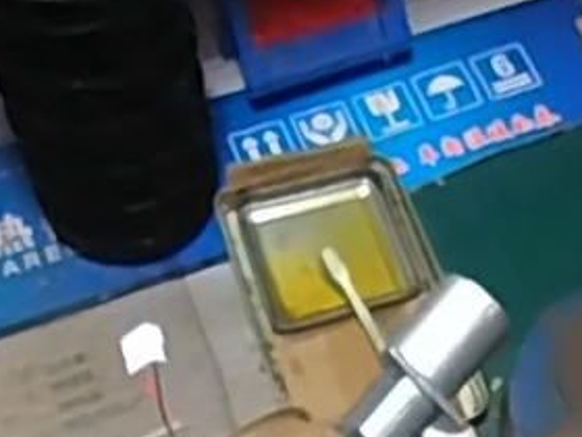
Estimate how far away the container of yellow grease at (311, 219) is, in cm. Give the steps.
Opposite edges: (228, 254), (412, 203)
Actual span ≈ 11.7 cm
Span in the image = √((412 - 228)² + (254 - 203)²) = 191 px
Focal length ≈ 1250 px
Distance = focal length · actual span / span in the image = 1250 · 11.7 / 191 = 76.6 cm
